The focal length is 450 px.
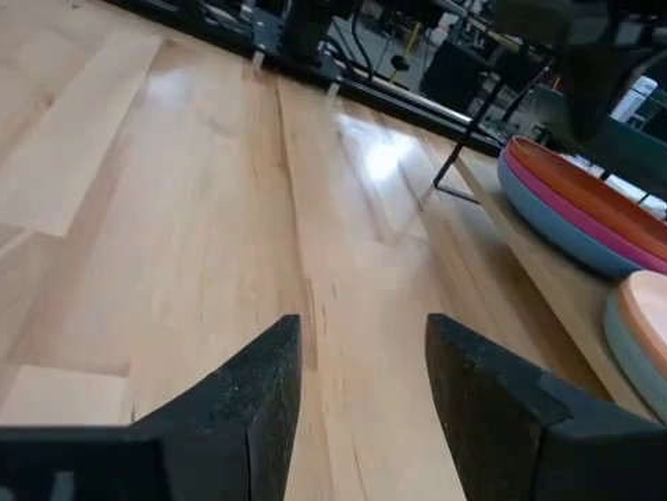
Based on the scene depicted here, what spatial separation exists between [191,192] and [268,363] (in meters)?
0.254

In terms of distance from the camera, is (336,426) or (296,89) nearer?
(336,426)

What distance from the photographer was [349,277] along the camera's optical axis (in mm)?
313

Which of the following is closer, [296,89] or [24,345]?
[24,345]

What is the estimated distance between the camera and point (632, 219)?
452mm

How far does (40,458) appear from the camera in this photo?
0.110 ft

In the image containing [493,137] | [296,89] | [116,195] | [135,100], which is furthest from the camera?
[493,137]

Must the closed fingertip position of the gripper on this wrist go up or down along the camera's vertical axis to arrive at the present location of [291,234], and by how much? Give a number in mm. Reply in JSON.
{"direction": "up", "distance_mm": 31}

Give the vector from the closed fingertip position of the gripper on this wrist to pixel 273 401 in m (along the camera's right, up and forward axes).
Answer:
(-0.019, -0.006, -0.035)

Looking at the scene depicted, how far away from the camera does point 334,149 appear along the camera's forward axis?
472mm

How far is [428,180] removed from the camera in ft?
1.726

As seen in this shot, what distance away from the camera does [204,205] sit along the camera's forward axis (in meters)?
0.304

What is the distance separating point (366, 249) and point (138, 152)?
0.594 ft

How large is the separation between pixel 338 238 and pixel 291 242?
46 millimetres

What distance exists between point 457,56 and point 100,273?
4.094 m

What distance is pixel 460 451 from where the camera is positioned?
8.5cm

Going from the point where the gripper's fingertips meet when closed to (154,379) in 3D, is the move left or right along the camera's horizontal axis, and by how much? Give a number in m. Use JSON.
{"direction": "left", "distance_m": 0.087}

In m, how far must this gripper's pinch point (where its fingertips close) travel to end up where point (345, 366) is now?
0.147

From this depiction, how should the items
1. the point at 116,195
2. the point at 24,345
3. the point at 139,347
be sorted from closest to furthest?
the point at 24,345, the point at 139,347, the point at 116,195

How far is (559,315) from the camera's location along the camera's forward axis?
330mm

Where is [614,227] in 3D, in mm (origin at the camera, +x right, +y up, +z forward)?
(222, 18, 355)

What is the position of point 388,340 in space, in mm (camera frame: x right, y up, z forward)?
(34, -56, 281)

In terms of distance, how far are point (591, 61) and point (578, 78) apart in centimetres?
1.2

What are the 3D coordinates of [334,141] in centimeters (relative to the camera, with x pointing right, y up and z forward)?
(0.1, 11.9, 49.2)

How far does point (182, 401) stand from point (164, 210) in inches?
9.29

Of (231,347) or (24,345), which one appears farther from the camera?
(231,347)

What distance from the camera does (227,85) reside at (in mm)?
478
